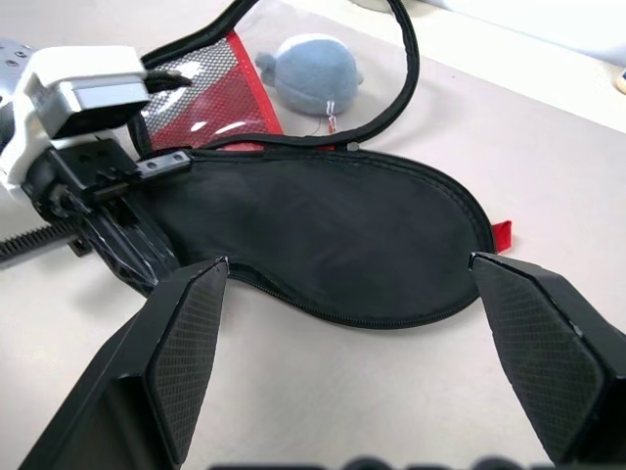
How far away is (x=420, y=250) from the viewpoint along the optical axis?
0.285m

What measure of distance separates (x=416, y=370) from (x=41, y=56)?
0.248 metres

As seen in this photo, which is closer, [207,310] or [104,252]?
[207,310]

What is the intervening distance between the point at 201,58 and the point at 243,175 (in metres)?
0.107

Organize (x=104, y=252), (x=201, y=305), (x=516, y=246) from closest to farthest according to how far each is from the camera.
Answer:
(x=201, y=305) < (x=104, y=252) < (x=516, y=246)

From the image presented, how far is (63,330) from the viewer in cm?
23.2

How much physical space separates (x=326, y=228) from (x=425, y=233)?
78mm

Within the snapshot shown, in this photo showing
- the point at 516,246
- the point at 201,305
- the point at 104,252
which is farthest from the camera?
the point at 516,246

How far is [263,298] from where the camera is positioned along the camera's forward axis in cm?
25.5

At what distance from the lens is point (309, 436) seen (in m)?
0.205

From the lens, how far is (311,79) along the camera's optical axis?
1.158ft

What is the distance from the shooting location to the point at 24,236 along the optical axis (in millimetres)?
198

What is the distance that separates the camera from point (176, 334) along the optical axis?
2.76 inches

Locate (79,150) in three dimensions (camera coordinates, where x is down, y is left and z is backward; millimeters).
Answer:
(-43, 115, -193)

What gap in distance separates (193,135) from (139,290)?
16.6 cm

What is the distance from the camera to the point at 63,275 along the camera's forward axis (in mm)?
254

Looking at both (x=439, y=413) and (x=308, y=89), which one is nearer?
(x=439, y=413)

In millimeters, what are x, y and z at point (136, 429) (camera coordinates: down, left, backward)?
(31, 28, -62)

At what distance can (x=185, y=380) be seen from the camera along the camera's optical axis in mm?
73

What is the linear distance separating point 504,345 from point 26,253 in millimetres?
223

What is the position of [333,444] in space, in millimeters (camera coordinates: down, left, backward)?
(111, -13, -203)

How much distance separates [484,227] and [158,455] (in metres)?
0.282
